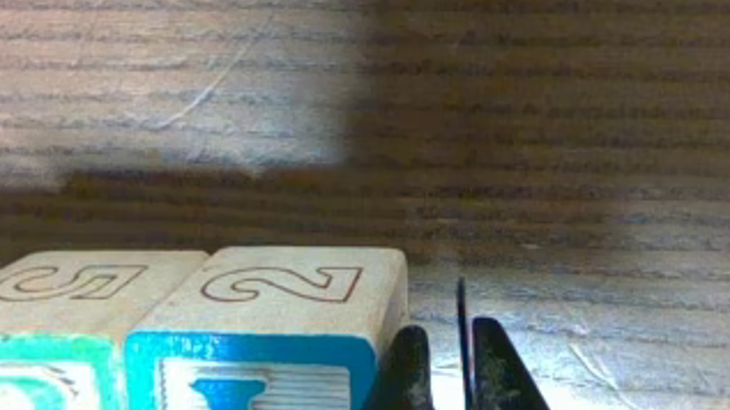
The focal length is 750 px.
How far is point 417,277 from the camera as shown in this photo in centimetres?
11.4

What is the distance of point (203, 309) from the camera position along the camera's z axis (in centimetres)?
9.4

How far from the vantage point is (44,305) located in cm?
10.1

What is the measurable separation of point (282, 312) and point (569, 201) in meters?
0.04

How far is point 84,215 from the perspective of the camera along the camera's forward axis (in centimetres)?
12.1

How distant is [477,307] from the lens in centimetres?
11.4

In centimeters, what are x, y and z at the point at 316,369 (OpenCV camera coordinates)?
(-0.5, 1.8, 8.7)

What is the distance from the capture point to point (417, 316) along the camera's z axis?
116mm

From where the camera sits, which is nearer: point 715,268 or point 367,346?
point 367,346

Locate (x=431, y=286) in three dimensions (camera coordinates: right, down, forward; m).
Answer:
(0.010, 0.012, 0.114)

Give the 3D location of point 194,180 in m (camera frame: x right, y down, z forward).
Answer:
(-0.025, -0.004, 0.116)

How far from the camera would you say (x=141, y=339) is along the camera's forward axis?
3.51 inches

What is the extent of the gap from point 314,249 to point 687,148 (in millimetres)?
56

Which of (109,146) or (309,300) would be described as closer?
(309,300)

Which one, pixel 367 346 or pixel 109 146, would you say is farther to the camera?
pixel 109 146

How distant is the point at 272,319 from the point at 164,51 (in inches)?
1.81

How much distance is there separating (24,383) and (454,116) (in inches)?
2.50

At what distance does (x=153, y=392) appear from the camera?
0.297 ft

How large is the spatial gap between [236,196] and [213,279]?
17mm

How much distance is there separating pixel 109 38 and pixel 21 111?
19mm

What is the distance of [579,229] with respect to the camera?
108mm
